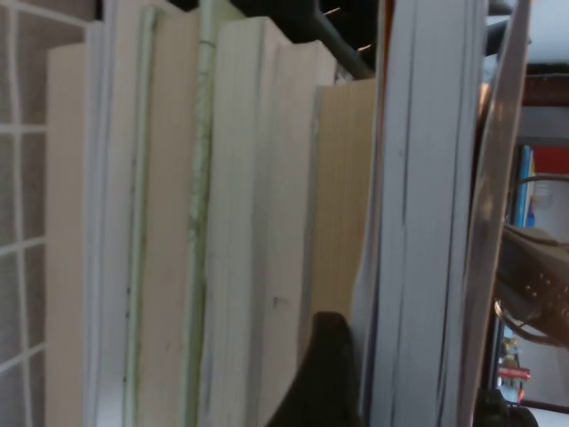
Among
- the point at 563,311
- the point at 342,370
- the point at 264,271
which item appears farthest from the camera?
the point at 563,311

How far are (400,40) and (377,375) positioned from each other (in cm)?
6.0

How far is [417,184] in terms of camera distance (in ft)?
0.308

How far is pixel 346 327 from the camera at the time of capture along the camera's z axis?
0.337 feet

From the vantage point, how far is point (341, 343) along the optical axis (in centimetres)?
9.5

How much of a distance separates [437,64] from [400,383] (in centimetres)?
5.7

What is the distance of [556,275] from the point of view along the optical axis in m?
0.357

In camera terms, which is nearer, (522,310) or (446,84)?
(446,84)

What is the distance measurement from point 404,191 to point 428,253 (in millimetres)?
12

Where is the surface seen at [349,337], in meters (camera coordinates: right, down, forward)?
(0.013, 0.021, 0.099)

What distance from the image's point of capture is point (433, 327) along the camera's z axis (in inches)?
3.78

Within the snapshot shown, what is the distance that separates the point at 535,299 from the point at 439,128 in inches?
12.29

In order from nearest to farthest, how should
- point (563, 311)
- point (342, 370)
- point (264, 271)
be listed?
point (342, 370), point (264, 271), point (563, 311)

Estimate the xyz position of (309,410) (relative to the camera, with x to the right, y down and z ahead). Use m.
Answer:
(0.004, 0.026, 0.074)

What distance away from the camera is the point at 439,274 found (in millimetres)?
95

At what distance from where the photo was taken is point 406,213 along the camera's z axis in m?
0.095

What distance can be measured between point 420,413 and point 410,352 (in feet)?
0.038

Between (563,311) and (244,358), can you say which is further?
(563,311)

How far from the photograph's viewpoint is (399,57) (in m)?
0.093

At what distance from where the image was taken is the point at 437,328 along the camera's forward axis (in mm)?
96

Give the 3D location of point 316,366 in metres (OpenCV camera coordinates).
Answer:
(0.006, 0.024, 0.087)

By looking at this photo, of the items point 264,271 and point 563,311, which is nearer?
point 264,271
